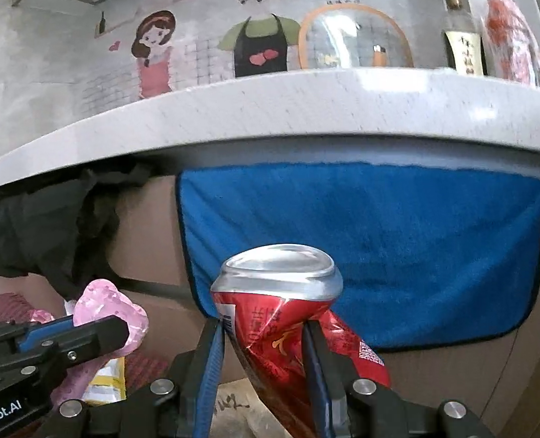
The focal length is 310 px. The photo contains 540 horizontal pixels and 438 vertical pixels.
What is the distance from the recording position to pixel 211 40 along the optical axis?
0.830m

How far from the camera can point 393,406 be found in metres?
0.064

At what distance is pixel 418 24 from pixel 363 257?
75.3 centimetres

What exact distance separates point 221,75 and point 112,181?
67.5cm

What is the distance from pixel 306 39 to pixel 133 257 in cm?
57.4

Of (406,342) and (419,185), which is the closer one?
(419,185)

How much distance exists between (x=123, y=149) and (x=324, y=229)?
22.0 cm

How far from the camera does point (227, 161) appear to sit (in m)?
0.295

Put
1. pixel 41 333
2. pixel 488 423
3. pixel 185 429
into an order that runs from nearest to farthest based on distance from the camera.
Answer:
pixel 185 429 < pixel 41 333 < pixel 488 423

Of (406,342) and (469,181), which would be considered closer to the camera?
(469,181)

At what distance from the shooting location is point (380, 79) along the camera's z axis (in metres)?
0.206

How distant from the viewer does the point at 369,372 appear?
0.364 feet

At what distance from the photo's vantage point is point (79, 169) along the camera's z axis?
1.147 feet

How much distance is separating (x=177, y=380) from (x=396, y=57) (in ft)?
2.683

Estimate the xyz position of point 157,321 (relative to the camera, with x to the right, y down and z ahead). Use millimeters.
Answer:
(-148, 133, 370)

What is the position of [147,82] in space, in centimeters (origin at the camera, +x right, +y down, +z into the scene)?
(-41.3, -48.1, 93.0)

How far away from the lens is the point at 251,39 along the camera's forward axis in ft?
2.603

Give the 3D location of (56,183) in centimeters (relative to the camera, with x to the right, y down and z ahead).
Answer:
(-31.2, -6.1, 37.3)

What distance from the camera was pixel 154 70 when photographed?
91.3cm

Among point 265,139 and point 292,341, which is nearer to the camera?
point 292,341

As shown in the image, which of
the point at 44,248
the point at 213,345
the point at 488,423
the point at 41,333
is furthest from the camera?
the point at 44,248

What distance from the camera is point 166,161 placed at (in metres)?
0.314

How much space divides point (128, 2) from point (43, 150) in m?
0.946
